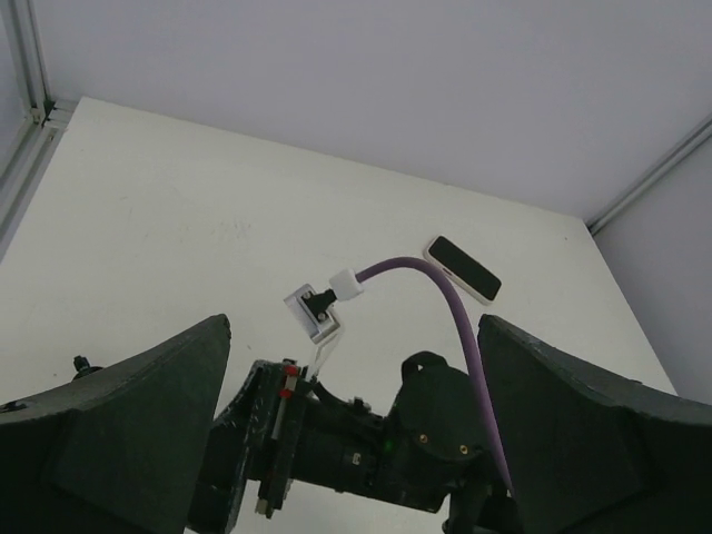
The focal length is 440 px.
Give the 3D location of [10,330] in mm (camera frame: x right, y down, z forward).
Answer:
(-375, 61, 464)

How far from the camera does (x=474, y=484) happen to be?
10.81 inches

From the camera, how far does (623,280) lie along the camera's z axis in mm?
1013

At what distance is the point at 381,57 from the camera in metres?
0.707

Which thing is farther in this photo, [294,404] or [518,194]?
[518,194]

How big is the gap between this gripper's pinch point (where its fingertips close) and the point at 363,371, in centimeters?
46.4

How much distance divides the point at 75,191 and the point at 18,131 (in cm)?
17.1

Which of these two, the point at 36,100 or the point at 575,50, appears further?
the point at 575,50

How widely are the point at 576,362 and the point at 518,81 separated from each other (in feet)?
2.606

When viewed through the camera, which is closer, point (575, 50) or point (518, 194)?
point (575, 50)

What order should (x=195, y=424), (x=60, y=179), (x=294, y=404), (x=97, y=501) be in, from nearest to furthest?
(x=97, y=501)
(x=195, y=424)
(x=294, y=404)
(x=60, y=179)

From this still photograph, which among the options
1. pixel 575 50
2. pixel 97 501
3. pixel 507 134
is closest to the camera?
pixel 97 501

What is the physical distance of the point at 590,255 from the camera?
0.997m

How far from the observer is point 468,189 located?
0.969m

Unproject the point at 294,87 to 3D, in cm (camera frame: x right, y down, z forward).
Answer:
(-10.9, -31.6, 73.5)

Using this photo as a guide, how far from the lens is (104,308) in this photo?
51.6cm

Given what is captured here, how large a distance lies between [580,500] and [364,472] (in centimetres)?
22.9

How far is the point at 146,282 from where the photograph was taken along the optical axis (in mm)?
556

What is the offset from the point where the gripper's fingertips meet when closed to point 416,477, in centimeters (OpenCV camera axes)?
(3.7, 10.6, 11.2)

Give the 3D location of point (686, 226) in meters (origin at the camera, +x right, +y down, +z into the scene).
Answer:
(0.684, -0.099, 0.899)

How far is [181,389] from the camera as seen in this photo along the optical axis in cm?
10.8

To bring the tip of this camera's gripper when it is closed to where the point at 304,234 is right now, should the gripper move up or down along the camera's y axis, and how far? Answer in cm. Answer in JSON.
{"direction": "up", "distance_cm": 8.1}

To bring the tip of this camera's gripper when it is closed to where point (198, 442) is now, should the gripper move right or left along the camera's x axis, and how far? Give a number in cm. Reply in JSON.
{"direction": "left", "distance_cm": 4.3}

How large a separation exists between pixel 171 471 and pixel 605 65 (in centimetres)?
90.9

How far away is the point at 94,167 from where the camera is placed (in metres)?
0.631

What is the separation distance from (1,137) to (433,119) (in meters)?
0.684

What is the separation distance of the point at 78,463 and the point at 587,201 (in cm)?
116.1
